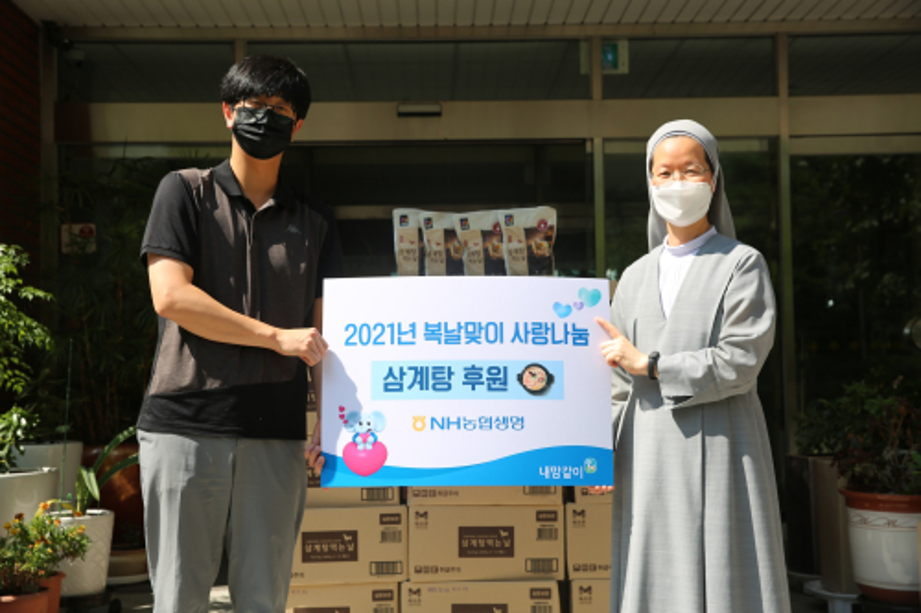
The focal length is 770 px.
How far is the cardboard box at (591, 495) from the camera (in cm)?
319.3
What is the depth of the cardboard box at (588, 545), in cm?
317.6
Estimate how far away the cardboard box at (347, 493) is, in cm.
324.8
